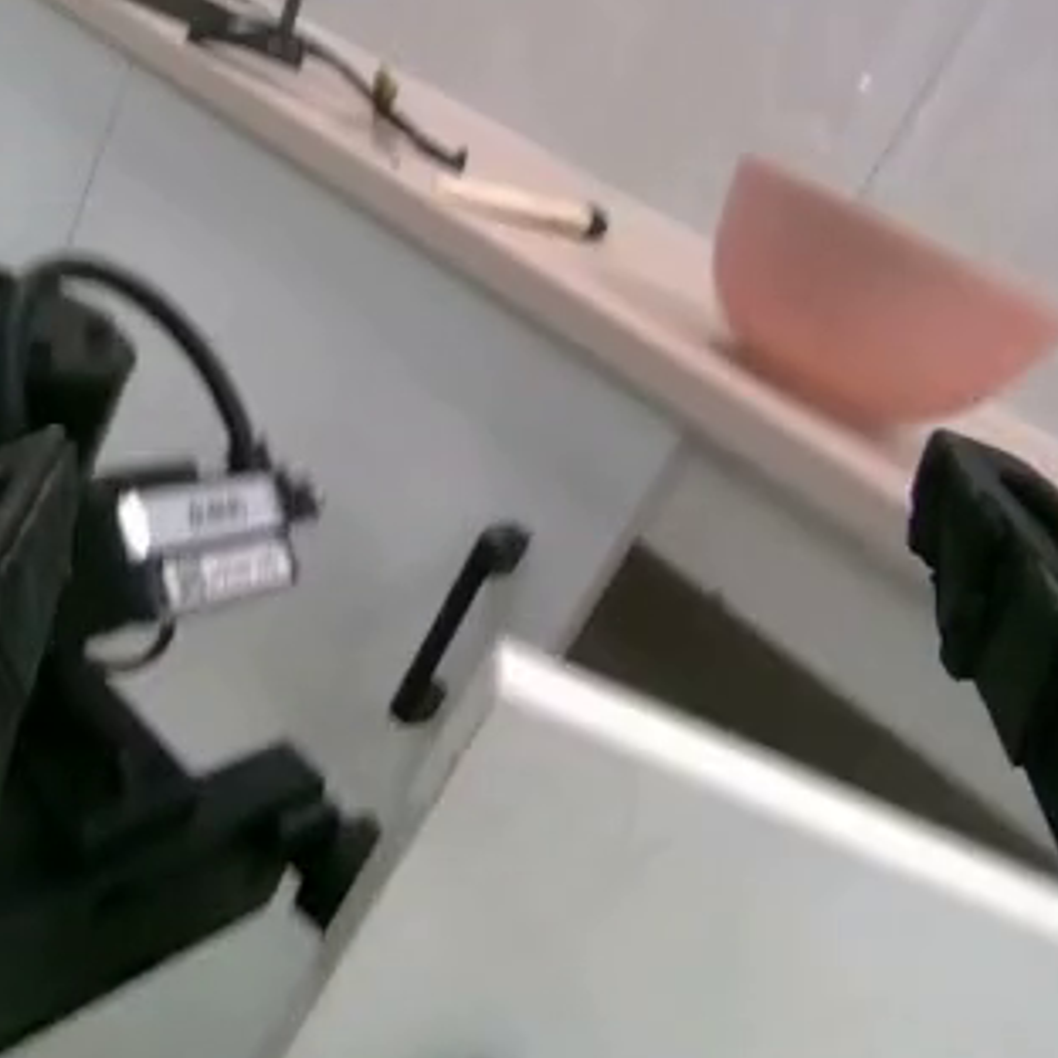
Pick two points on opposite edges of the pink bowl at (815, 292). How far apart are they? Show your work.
Real size ≈ 12.0 cm
Opposite edges: (717, 240), (996, 389)
Apparent size = sqrt((996 - 717)^2 + (389 - 240)^2) = 316 px
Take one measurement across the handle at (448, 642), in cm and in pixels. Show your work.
Real size ≈ 10.0 cm
Opposite edges: (404, 724), (513, 524)
Apparent size = sqrt((513 - 404)^2 + (724 - 524)^2) = 228 px
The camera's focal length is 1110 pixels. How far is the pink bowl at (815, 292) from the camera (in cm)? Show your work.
Distance = focal length * real size / apparent size = 1110 * 12.0 / 316 = 42.2 cm
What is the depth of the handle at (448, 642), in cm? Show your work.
Distance = focal length * real size / apparent size = 1110 * 10.0 / 228 = 48.7 cm
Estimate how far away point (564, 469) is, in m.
0.440
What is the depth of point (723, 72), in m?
1.024
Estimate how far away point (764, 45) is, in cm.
99.7
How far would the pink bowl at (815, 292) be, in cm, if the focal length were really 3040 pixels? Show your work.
Distance = focal length * real size / apparent size = 3040 * 12.0 / 316 = 115.4 cm
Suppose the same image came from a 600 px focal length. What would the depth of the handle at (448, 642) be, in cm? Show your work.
Distance = focal length * real size / apparent size = 600 * 10.0 / 228 = 26.3 cm
